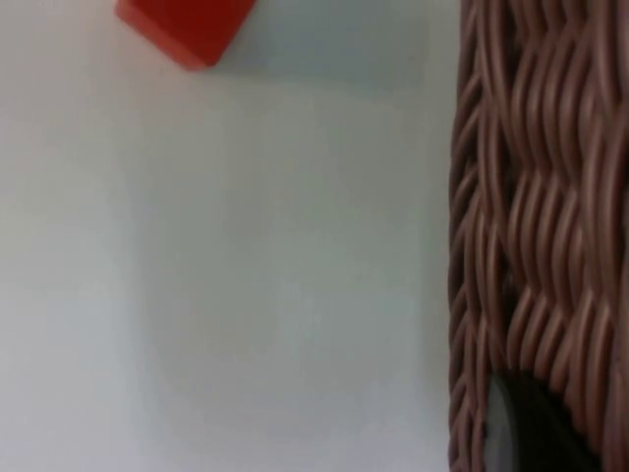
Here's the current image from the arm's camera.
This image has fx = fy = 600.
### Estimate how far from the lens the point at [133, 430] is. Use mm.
218mm

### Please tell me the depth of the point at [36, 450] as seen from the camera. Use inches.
8.1in

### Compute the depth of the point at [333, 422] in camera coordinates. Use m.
0.253m

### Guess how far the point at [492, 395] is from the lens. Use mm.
130mm

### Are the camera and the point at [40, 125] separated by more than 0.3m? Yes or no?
No

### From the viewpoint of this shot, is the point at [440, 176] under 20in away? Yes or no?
Yes

